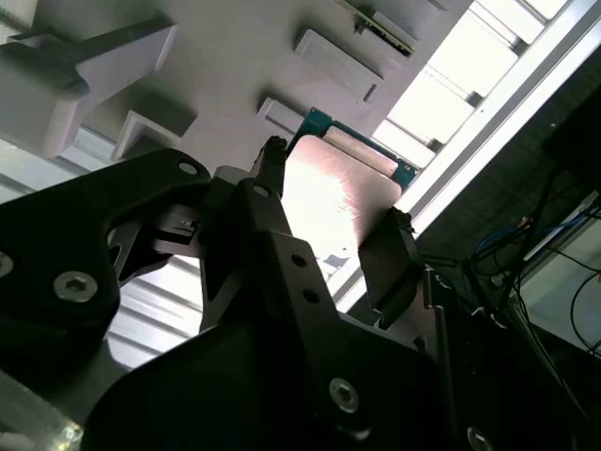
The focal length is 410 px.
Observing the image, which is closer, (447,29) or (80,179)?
(80,179)

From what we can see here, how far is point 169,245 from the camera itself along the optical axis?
4.10 inches

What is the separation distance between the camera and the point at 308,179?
0.460 ft

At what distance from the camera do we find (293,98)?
26.7cm

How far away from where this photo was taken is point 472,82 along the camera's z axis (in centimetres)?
26.6

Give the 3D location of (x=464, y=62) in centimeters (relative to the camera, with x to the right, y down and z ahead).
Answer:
(10.6, -10.6, 25.9)

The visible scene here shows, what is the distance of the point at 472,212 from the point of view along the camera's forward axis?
127.4 cm

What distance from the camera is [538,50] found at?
0.837 ft

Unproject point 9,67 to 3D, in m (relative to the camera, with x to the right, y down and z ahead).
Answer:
(-0.092, -0.050, 0.126)

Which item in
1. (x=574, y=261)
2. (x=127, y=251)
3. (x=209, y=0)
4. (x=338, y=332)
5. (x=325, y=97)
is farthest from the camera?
(x=574, y=261)

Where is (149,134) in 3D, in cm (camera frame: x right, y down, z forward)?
(-10.3, -6.2, 27.7)

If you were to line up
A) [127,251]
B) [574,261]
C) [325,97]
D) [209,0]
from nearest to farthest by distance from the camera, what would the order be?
[127,251]
[209,0]
[325,97]
[574,261]

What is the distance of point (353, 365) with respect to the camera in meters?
0.068

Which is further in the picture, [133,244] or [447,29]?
[447,29]

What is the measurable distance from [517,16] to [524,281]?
3.871 feet

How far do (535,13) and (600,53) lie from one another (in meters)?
1.029

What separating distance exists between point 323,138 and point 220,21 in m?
0.155

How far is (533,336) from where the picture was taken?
108.8cm

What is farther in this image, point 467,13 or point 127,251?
point 467,13

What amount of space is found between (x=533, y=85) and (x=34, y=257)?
299 mm

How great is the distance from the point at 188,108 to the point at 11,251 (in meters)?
0.226

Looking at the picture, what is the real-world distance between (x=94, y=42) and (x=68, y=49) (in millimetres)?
22

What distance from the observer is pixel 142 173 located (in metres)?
0.096
